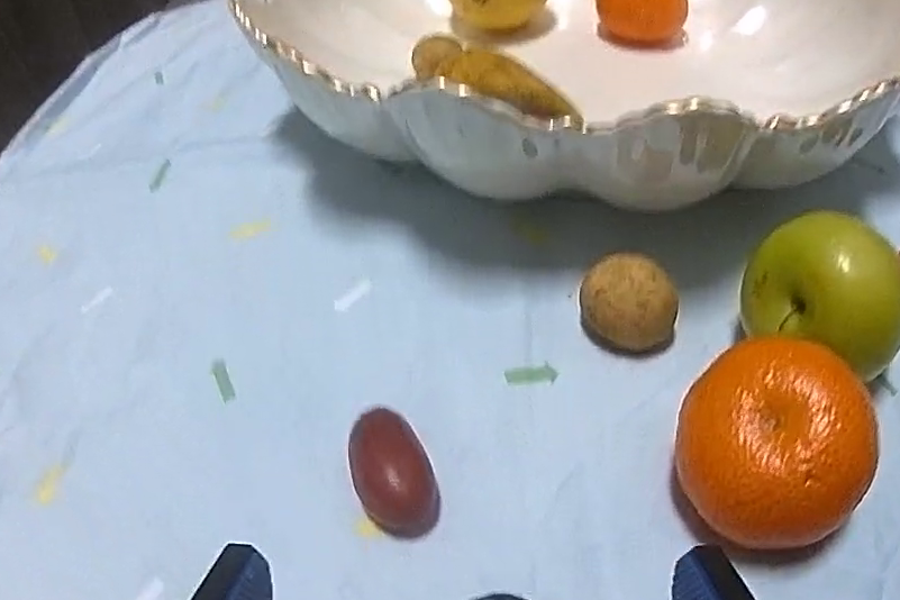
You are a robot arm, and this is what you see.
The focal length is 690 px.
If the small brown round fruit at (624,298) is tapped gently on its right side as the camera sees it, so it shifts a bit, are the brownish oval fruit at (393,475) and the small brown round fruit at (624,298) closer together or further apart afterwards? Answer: closer together
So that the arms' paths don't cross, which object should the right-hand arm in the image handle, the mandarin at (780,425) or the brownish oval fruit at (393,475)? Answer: the mandarin
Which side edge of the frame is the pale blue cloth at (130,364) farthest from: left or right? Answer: right
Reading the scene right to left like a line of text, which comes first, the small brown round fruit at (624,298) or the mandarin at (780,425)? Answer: the mandarin
